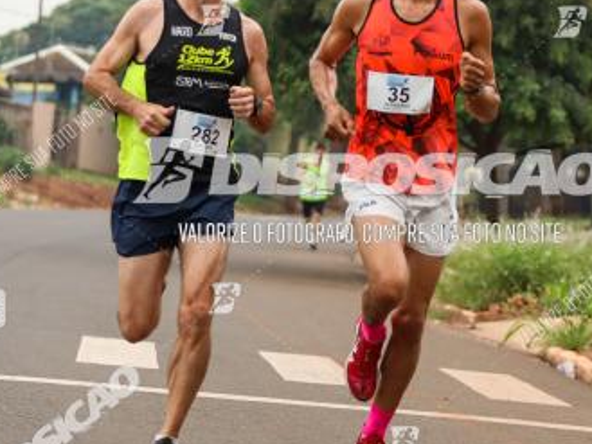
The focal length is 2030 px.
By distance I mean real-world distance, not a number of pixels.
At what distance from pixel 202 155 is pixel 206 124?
5.9 inches

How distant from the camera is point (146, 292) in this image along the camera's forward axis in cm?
842

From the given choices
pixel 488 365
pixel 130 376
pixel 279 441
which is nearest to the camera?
pixel 279 441

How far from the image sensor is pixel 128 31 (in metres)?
8.39

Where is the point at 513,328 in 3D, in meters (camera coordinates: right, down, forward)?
(1.99, 0.97, 18.45)

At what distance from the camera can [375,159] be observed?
842 centimetres

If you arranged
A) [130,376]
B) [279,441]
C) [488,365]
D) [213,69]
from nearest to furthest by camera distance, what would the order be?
[213,69] < [279,441] < [130,376] < [488,365]

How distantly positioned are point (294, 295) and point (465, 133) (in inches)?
236

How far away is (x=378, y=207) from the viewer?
331 inches

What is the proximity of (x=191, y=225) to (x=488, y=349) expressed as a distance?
9.96 metres

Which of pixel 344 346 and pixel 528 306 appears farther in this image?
pixel 528 306

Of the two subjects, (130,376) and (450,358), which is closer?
(130,376)

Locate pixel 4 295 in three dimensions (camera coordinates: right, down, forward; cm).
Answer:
(-272, 69, 1908)

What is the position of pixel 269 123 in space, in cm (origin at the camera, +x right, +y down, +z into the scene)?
(-11, -42, 855)

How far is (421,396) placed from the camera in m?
13.0

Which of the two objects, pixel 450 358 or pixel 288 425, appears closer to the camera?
pixel 288 425

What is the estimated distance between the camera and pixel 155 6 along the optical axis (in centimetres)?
844

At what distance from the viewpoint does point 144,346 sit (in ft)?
49.7

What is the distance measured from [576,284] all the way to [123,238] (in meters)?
12.0

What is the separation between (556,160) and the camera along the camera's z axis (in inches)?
1284

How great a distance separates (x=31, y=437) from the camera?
365 inches

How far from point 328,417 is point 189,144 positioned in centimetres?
324

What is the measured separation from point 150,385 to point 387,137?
165 inches
